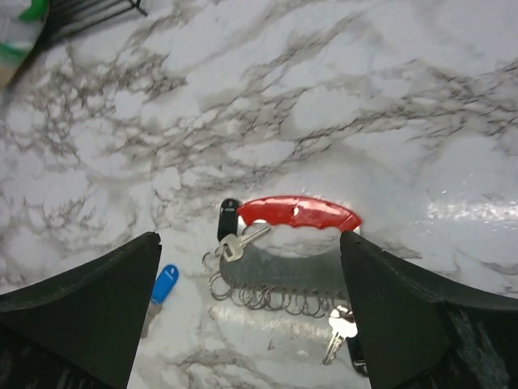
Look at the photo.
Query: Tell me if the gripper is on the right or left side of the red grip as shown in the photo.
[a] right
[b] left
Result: [b] left
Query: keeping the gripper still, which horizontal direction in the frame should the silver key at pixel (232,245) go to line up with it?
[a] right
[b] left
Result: [a] right
